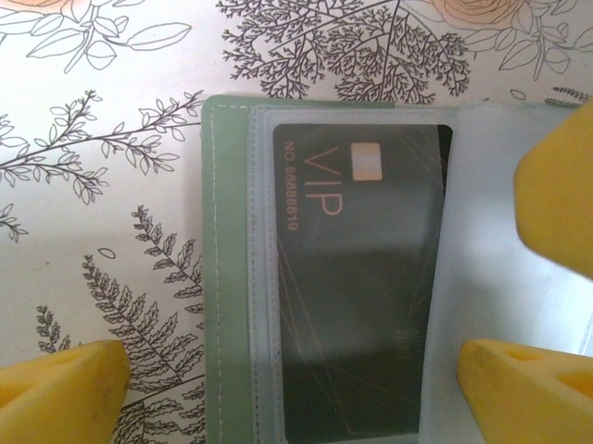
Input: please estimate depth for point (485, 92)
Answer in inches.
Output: 4.7in
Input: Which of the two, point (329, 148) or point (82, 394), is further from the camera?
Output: point (329, 148)
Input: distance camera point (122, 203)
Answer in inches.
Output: 4.2in
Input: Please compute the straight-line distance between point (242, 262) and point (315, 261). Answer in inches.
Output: 0.8in
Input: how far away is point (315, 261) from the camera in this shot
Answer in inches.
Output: 3.8in
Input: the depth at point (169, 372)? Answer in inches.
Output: 3.9in
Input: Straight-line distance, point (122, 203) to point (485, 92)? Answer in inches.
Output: 4.8in
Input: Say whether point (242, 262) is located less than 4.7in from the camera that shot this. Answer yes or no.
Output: yes
